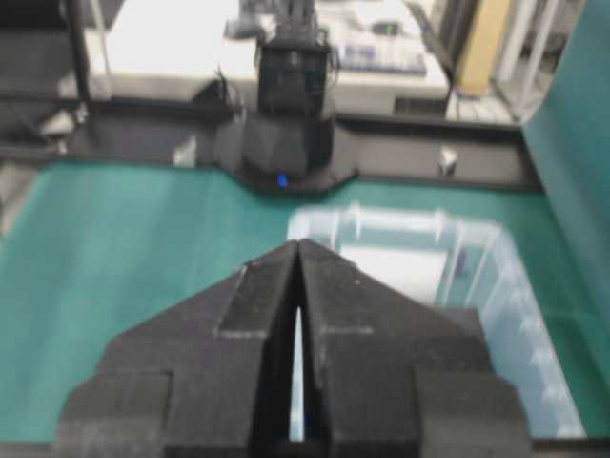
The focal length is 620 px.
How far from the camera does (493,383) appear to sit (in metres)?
0.079

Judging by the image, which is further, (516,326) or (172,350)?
(516,326)

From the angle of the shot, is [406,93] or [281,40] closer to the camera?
[281,40]

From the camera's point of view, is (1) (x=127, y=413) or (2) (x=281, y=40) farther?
(2) (x=281, y=40)

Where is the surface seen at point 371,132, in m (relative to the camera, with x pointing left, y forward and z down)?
(-0.103, 0.905, -0.153)

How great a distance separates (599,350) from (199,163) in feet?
1.708

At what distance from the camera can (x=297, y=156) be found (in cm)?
76.8

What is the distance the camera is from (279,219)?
75.6 centimetres

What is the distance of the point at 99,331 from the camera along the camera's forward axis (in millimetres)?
608

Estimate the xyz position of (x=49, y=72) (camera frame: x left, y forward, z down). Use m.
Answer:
(0.556, 1.366, -0.364)

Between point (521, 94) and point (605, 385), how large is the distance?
223.0 cm

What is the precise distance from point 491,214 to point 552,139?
0.126 meters

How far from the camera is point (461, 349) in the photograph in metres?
0.084

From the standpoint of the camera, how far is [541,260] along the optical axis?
28.93 inches

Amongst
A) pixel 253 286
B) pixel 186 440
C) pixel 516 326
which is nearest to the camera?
pixel 186 440

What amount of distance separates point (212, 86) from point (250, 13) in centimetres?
28.9

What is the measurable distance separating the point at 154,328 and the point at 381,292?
1.58 inches

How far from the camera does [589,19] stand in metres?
0.709

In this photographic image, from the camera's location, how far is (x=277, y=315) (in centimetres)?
10.9

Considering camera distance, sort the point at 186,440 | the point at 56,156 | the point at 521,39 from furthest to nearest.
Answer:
the point at 521,39, the point at 56,156, the point at 186,440

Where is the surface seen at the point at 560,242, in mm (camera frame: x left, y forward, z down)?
(-321, 764, 7)

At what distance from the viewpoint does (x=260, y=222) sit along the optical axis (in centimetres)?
75.0
